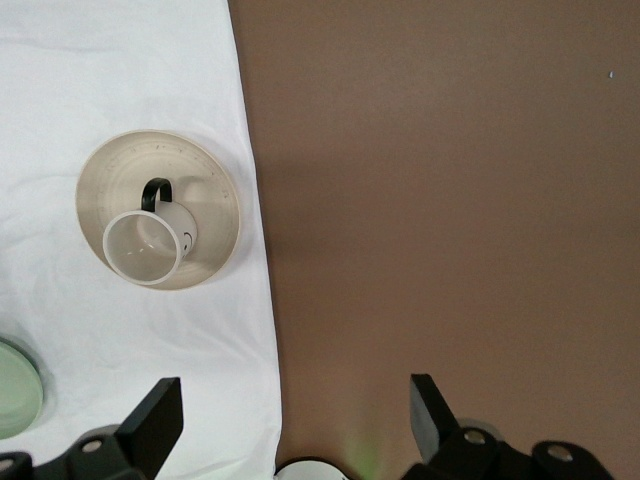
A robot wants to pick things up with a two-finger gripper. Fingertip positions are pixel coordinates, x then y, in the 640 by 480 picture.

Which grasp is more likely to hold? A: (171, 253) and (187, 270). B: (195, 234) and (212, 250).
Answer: A

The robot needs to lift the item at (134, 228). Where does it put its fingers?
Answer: [[123, 198], [142, 227]]

